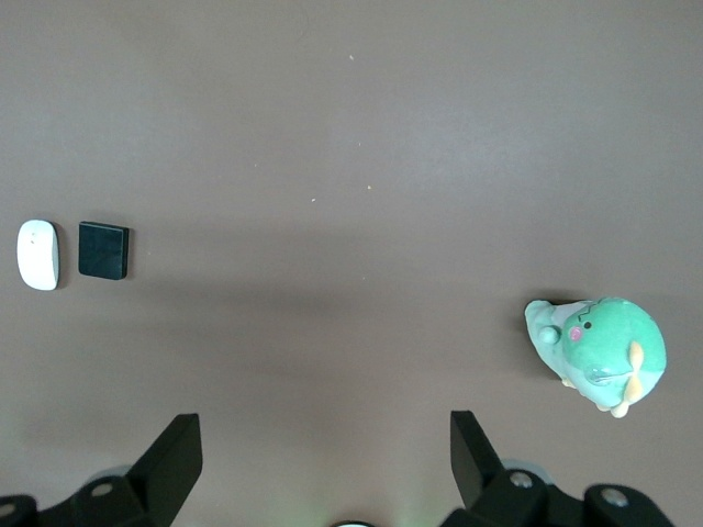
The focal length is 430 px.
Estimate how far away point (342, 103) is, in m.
0.593
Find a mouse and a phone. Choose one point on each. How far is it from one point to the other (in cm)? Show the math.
Mouse: at (38, 255), depth ≈ 66.5 cm
Phone: at (103, 250), depth ≈ 65.0 cm
Gap in the image plane ≈ 11.2 cm
Depth gap = 66.5 - 65.0 = 1.5 cm
Distance = sqrt(gap in the image plane^2 + depth gap^2) = sqrt(11.2^2 + 1.5^2) = 11.3 cm
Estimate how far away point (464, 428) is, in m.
0.138
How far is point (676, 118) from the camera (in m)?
0.556
